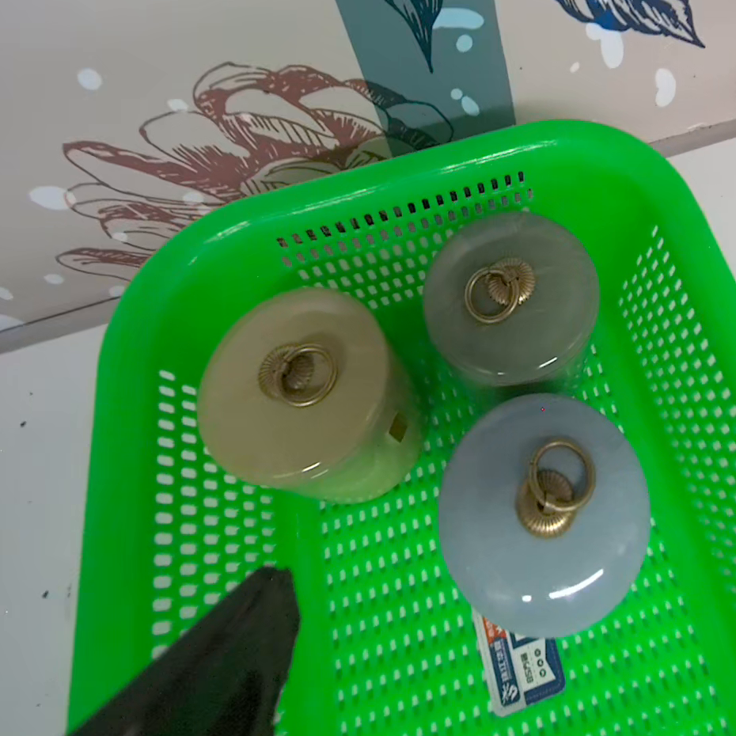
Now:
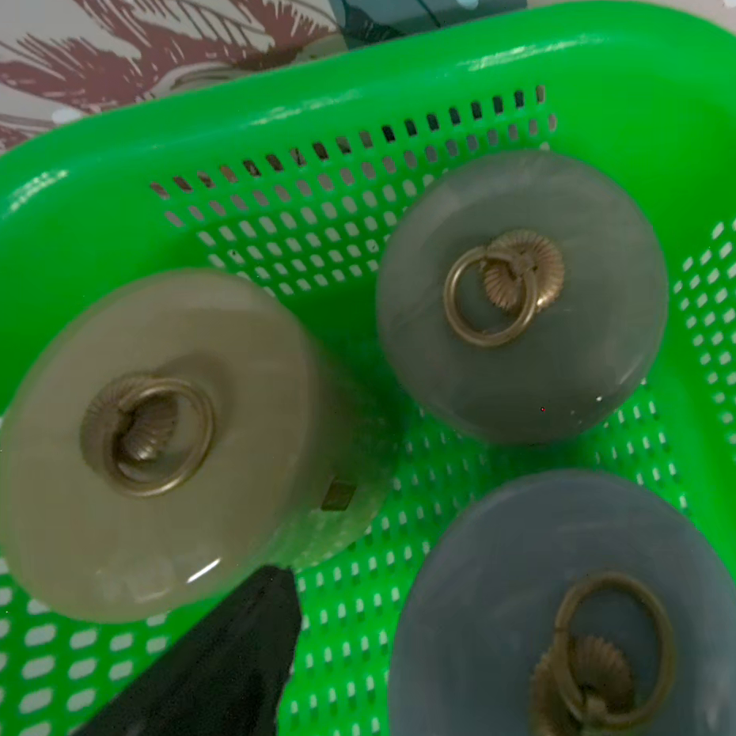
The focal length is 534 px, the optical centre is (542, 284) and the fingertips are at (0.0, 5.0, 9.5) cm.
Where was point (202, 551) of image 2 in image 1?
[333, 440]
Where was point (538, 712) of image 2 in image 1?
[523, 507]
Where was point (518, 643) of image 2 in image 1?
[511, 474]
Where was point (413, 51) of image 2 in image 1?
[440, 154]
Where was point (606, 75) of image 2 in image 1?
[561, 165]
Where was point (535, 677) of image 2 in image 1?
[520, 491]
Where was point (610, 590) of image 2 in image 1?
[559, 447]
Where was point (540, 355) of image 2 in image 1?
[521, 329]
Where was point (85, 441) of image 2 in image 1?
[263, 380]
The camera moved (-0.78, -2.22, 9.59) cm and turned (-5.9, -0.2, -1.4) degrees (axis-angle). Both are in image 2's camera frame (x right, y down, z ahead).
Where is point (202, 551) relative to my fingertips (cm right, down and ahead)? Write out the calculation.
In image 1: (333, 440)
Lens distortion: small
With the camera's turn undone = (333, 440) rotated by (5.9, 0.2, 1.4) degrees = (337, 377)
Parallax in y = 377 - 551 = -174 px
Pixels from centre = 377 - 284 = 93 px
Depth = (focal length * move down - pixels from centre * move ahead) / parallax = (534 * (-2.22) - 93 * 9.59) / (-174) = (-1185.48 - 891.87) / (-174) = -2077.35 / (-174) = 11.9 cm
Right of the camera ≈ -7.5 cm
Down from the camera ≈ 5.6 cm
Offset = (right, down, depth) - fingertips = (-7.5, 5.6, 11.9) - (0.0, 5.0, 9.5) = (-7.5, 0.6, 2.4) cm
Would closing now pinch that exact spot? no
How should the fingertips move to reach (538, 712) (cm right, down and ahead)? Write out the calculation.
In image 1: (523, 507)
Lens distortion: small
With the camera's turn undone = (523, 507) rotated by (5.9, 0.2, 1.4) degrees = (521, 444)
Parallax in y = 444 - 712 = -268 px
Pixels from centre = 444 - 284 = 160 px
Depth = (focal length * move down - pixels from centre * move ahead) / parallax = (534 * (-2.22) - 160 * 9.59) / (-268) = (-1185.48 - 1534.4) / (-268) = -2719.88 / (-268) = 10.1 cm
Right of the camera ≈ -0.1 cm
Down from the camera ≈ 7.6 cm
Offset = (right, down, depth) - fingertips = (-0.1, 7.6, 10.1) - (0.0, 5.0, 9.5) = (-0.1, 2.6, 0.6) cm
Would closing now pinch that exact spot? no
